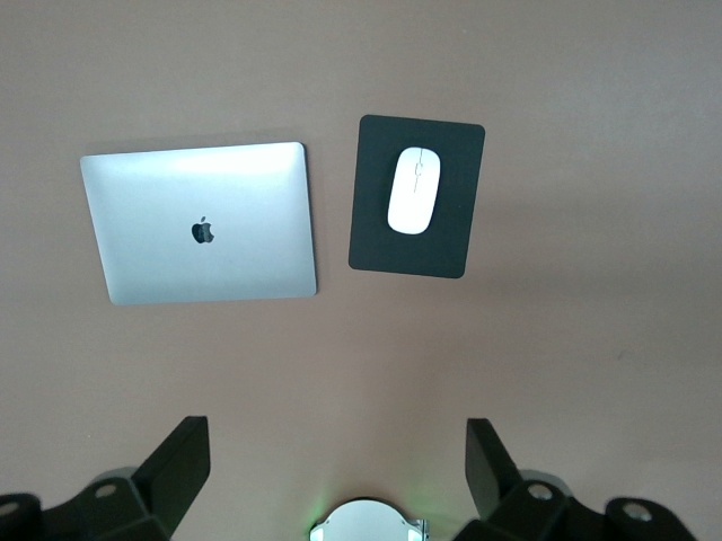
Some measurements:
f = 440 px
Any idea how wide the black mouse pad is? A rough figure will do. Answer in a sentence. It measures about 6 in.
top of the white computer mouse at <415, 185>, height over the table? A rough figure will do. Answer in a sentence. Its top is 1 in up.
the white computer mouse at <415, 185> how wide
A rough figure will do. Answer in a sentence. It's about 2 in across.
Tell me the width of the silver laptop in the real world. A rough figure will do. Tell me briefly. 8 in wide.
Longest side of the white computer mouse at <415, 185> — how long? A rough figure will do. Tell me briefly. around 4 in
